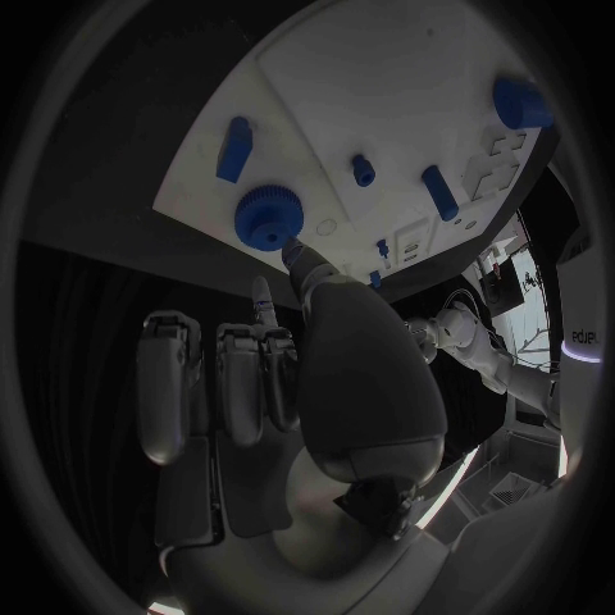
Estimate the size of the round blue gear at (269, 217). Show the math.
Actual span ≈ 4.8 cm
Edges: (269, 186), (269, 250)
Apparent span = 250 − 186 = 64 px
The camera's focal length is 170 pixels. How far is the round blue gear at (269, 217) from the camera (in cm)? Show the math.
Distance = focal length × actual span ÷ apparent span = 170 × 4.8 ÷ 64 = 12.8 cm
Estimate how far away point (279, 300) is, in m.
0.360
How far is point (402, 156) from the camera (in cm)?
9.4
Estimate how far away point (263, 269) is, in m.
0.235
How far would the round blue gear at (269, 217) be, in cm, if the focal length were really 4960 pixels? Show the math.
Distance = focal length × actual span ÷ apparent span = 4960 × 4.8 ÷ 64 = 372.0 cm
